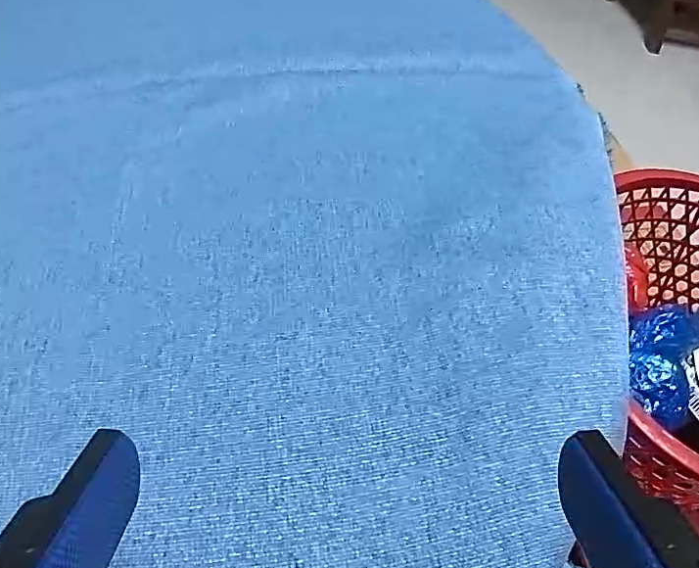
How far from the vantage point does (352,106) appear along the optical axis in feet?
1.108

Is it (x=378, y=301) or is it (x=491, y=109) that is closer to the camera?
(x=378, y=301)

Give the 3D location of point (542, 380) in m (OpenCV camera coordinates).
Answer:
(0.076, 0.038, 0.228)

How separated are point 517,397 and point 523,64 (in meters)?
0.255

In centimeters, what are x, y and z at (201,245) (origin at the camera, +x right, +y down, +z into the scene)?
(-6.7, -1.7, 26.7)

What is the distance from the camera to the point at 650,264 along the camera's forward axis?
428mm

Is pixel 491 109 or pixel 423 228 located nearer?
pixel 423 228

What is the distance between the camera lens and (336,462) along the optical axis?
205 mm

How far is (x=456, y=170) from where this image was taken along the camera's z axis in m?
0.305

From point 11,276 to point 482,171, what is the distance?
240 millimetres

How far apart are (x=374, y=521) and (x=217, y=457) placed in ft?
0.194

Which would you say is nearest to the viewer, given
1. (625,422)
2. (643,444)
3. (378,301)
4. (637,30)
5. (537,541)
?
(537,541)

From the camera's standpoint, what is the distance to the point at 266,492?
0.646 ft

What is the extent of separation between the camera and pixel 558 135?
33.1cm

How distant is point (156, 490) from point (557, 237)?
0.685 feet

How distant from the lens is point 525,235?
278mm

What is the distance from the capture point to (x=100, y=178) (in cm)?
29.5
